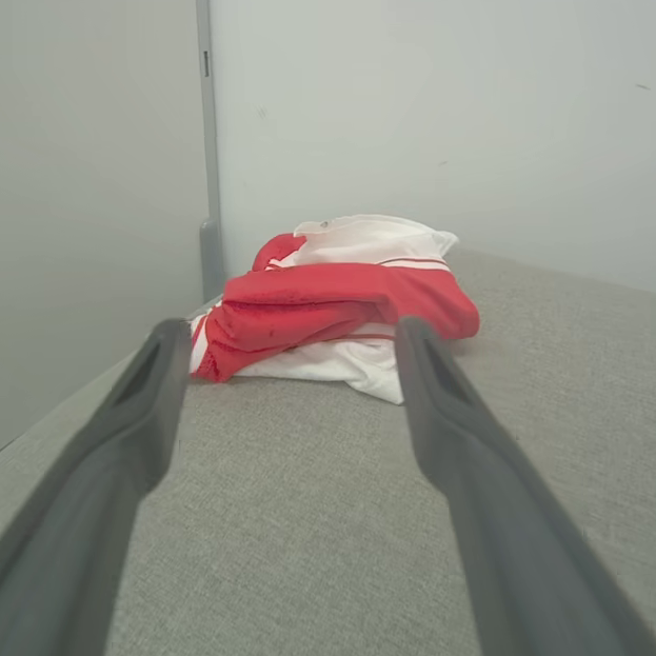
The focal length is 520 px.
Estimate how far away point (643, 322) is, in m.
0.406
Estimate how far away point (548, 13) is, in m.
0.567
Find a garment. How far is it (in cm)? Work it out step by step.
Pixel: (353, 273)
Edge pixels: (226, 289), (479, 320)
Span in pixels = √((479 − 226)² + (320 − 289)²) = 255 px
True span ≈ 16.5 cm
Depth = focal length × true span ÷ span in pixels = 520 × 16.5 ÷ 255 = 33.6 cm
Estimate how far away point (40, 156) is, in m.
0.615
